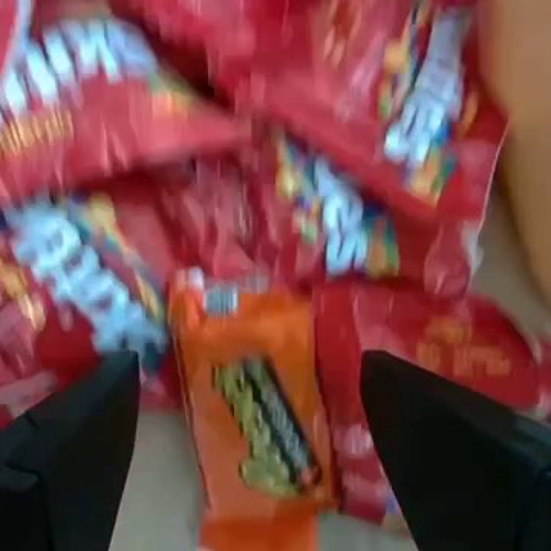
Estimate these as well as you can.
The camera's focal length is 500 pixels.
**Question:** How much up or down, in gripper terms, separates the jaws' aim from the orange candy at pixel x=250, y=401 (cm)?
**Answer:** 0.7 down

